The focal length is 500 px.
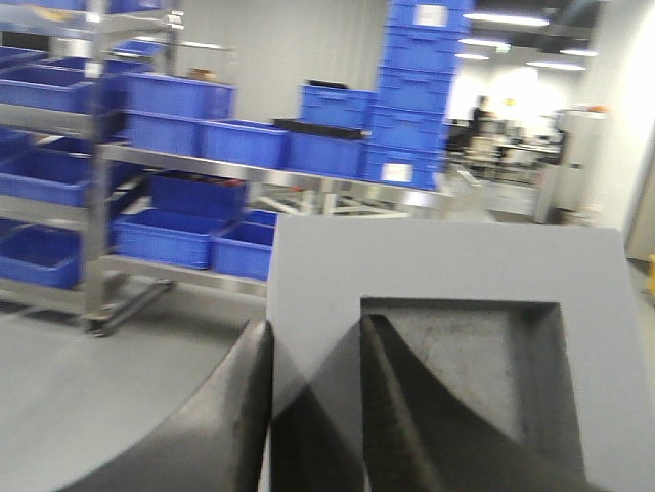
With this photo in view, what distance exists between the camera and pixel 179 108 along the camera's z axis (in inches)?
86.31

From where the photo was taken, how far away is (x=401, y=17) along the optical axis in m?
2.03

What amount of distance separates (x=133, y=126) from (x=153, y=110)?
0.366ft

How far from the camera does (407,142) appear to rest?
83.04 inches

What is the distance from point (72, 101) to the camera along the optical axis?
214.0 centimetres

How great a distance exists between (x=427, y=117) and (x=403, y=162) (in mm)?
204

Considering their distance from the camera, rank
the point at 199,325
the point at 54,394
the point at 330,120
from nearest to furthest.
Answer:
the point at 54,394 < the point at 330,120 < the point at 199,325

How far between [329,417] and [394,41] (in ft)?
6.86

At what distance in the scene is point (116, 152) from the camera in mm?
2155

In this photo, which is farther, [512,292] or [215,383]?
[512,292]

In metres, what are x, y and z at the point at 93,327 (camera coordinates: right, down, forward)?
(-1.032, 0.478, 2.356)

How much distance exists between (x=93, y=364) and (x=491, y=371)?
2.27m

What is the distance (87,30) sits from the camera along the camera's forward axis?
82.78 inches

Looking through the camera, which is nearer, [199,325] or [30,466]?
[30,466]

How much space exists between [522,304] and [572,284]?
0.047 feet

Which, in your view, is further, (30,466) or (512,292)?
(30,466)

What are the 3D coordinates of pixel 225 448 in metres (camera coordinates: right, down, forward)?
(-0.013, 0.032, 0.073)

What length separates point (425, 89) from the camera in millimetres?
2054

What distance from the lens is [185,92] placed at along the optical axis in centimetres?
217.2

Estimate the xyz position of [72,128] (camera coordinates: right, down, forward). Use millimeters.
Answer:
(-1039, -404, 2163)

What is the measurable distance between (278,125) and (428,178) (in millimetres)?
672

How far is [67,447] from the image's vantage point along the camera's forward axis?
1.62m

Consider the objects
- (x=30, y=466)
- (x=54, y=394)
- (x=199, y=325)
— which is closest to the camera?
(x=30, y=466)
